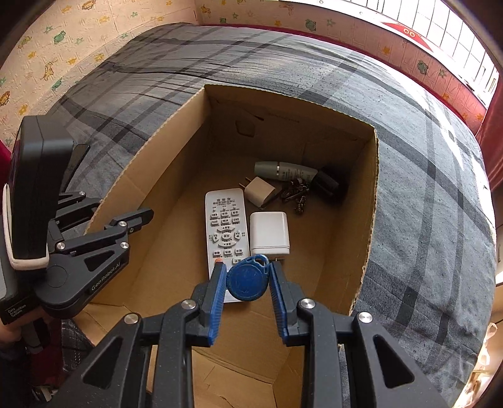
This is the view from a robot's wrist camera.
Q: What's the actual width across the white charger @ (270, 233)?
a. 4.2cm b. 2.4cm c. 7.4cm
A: a
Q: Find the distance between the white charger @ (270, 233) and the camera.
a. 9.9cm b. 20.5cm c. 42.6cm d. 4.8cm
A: b
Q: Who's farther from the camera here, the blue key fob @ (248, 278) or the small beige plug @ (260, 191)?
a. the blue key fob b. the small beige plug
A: b
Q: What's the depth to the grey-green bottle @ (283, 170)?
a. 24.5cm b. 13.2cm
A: a
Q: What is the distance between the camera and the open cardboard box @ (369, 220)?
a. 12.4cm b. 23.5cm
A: a
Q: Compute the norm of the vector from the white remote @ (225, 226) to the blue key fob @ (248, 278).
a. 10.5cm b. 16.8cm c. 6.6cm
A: a
